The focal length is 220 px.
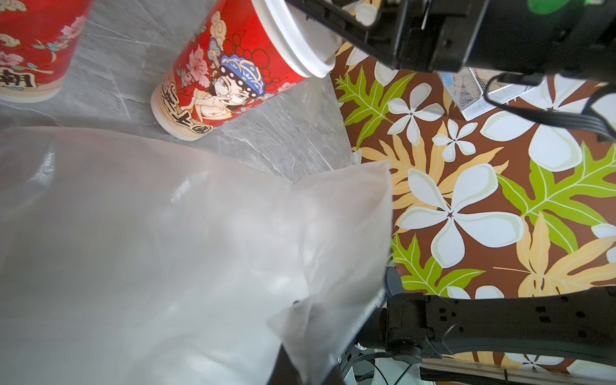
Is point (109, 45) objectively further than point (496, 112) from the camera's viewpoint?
No

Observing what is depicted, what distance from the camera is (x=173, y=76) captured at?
0.201 meters

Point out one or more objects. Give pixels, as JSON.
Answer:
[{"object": "transparent plastic carrier bag", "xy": [193, 251]}]

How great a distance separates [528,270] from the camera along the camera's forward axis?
0.509 m

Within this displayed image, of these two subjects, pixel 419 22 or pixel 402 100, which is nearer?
pixel 419 22

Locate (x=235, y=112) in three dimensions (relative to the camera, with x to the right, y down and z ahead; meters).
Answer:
(-0.066, -0.068, 0.200)

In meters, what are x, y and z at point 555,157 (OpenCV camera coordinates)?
(0.510, -0.068, 0.470)

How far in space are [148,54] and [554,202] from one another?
758 millimetres

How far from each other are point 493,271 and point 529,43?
24.00 inches

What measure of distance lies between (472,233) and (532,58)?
571 mm

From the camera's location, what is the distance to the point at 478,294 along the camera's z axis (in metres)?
0.568

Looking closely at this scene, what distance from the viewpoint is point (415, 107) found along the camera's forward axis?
617 millimetres

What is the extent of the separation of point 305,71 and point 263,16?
3.7 cm

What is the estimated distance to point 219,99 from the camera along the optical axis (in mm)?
185

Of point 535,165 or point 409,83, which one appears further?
point 409,83

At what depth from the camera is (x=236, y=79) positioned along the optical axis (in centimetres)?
16.4

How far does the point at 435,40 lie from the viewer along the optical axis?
11.4 cm

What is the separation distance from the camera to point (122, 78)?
23.2 cm
